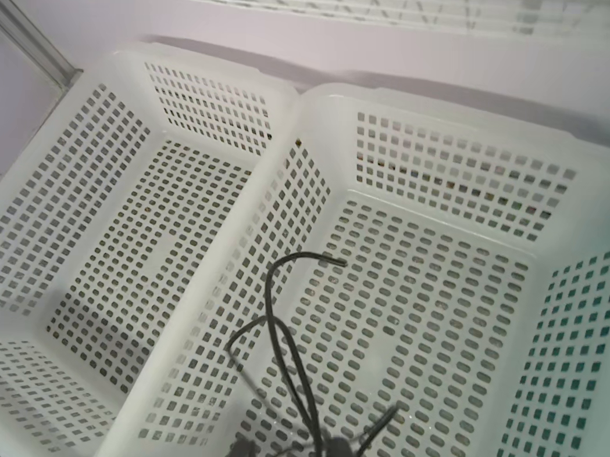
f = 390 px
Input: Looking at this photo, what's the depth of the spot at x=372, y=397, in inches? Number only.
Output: 13
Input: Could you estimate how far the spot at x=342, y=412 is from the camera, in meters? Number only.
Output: 0.32
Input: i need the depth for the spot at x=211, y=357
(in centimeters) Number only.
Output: 31
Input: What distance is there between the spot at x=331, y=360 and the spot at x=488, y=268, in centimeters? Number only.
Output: 15
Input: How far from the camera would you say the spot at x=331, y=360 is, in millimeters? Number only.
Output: 340
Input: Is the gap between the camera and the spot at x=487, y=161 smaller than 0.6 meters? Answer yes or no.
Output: yes
